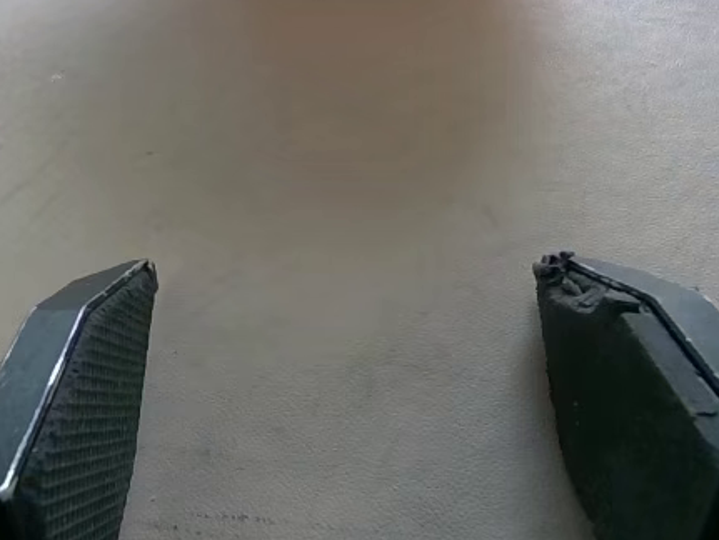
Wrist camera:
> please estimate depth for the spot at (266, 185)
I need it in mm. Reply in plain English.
Along the camera's viewing axis, the spot at (266, 185) is 120 millimeters out.
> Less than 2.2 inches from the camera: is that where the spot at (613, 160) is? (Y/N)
N
